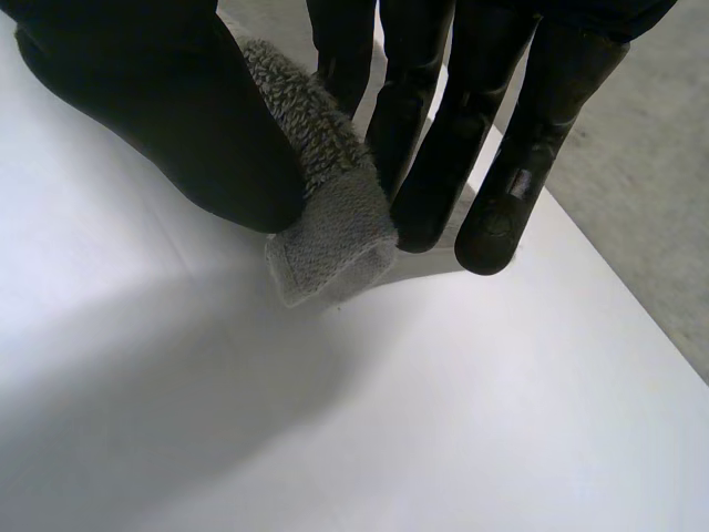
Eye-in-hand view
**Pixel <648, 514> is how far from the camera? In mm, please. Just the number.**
357

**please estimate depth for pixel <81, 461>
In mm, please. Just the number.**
194

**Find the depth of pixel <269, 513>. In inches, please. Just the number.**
8.7

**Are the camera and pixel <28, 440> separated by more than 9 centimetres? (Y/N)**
Y

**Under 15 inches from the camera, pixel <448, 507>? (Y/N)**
Y

